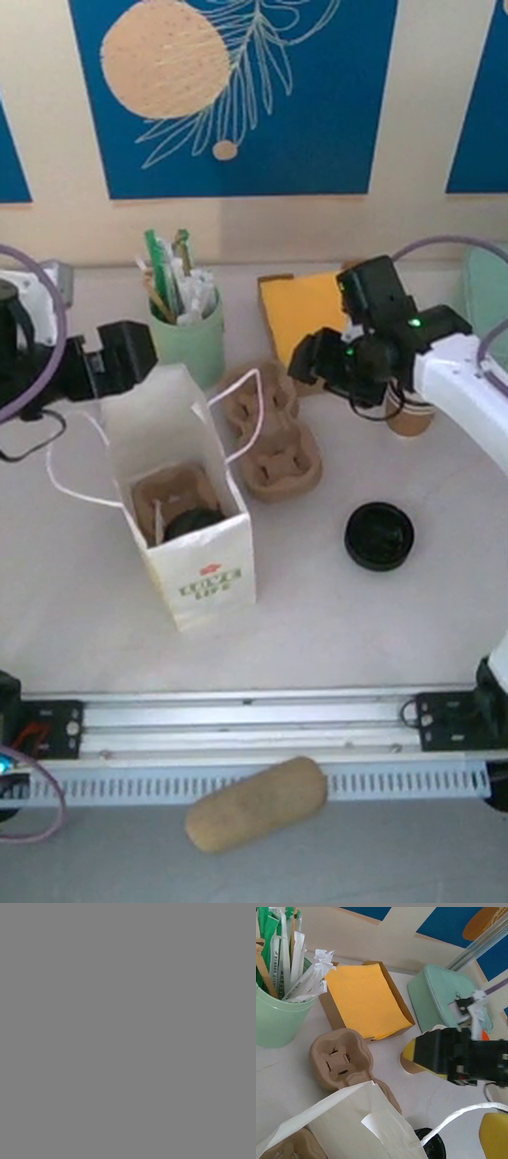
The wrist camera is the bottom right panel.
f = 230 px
What is the bag near [367, 1135]'s position relative to the fingertips, in the tool frame?
1) 0 cm right, 12 cm up and 11 cm forward 2) 0 cm right, 12 cm down and 11 cm forward
2) 0 cm right, 12 cm down and 11 cm forward
Left or right of the claw is the tumbler near [272, 1016]?
1) left 2) right
1) left
How far is the tumbler near [272, 1016] beyond where the jaws currently end, along the gripper axis?
1) 7 cm 2) 13 cm 3) 25 cm
3) 25 cm
The loose trays near [342, 1061]: still ahead of the fingertips after they advance 14 cm in the direction they face?
1) Yes 2) No
1) Yes
My fingers vs the loose trays near [342, 1061]: how far apart, left to right?
1) 4 cm left 2) 4 cm right
1) 4 cm left
